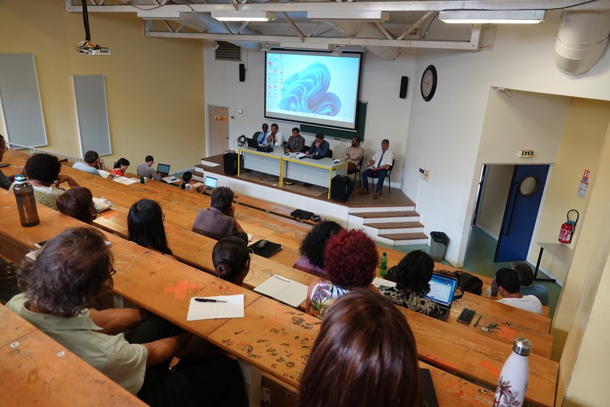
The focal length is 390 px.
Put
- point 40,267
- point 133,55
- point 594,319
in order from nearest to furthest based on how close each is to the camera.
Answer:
point 40,267
point 594,319
point 133,55

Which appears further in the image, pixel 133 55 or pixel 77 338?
pixel 133 55

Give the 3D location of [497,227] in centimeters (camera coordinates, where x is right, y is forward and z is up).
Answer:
(352, 717, -45)

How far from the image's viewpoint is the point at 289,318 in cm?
165

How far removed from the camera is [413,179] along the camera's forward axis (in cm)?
778

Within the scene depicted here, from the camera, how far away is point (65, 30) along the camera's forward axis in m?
7.77

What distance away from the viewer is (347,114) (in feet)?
28.6

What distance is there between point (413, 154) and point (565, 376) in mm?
6410

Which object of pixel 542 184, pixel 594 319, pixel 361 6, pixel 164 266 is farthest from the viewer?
pixel 542 184

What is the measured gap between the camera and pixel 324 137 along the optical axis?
9086 millimetres

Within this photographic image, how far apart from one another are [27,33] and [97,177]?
403 centimetres

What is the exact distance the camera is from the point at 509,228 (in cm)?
636

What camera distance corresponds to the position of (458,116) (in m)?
6.05

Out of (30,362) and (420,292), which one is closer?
(30,362)

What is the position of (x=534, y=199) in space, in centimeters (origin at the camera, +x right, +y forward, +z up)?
(360, 615, 7)

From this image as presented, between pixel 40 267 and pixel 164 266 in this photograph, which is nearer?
pixel 40 267

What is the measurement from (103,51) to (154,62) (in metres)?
4.60

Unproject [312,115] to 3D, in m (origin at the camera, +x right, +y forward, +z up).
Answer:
(0.17, 9.19, 2.07)

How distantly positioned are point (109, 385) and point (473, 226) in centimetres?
773

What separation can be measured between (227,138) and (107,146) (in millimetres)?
3088

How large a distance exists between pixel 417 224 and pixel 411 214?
0.28 meters

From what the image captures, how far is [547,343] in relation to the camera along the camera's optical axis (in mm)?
2598

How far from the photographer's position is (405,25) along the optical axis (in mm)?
7680
